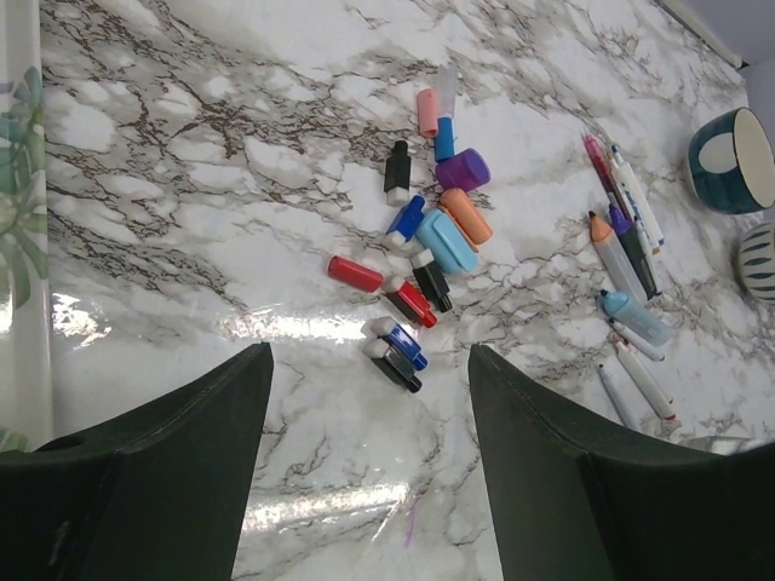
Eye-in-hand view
gripper opening for the stubby purple cap located at (466, 172) - 0.032 meters
camera-to-pen located at (647, 384) distance - 0.426 meters
lens-to-stubby purple cap located at (466, 172) distance - 0.307 meters
